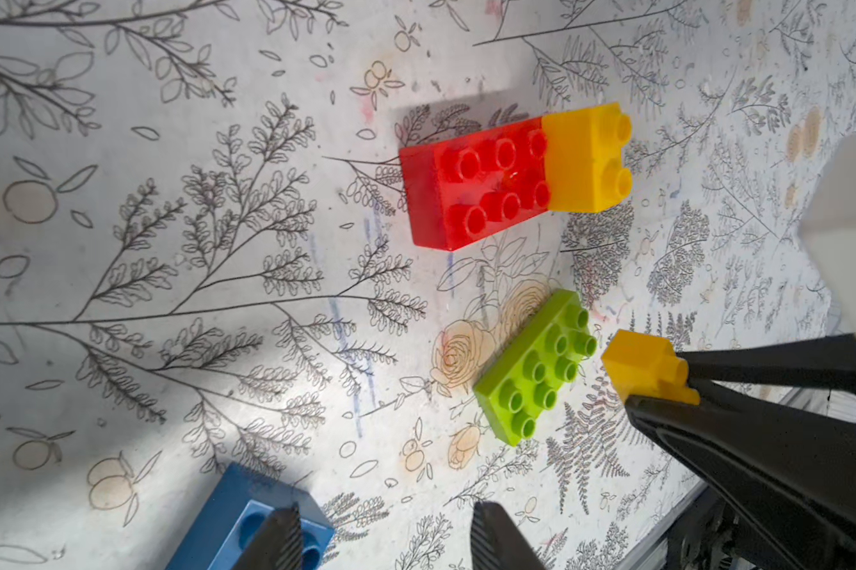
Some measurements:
### Is the blue brick located at <246, 495> or the lime-green studded brick located at <536, 364> located farther from the gripper's fingertips?
The lime-green studded brick

### Someone wants to drag the blue brick located at <246, 495> to the red rectangular plastic brick located at <472, 181>. Do they drag it right or left in the picture?
Right

### Vertically in the frame, which direction is the red rectangular plastic brick located at <472, 181> from the lime-green studded brick located at <536, 364>: down or up?
Up

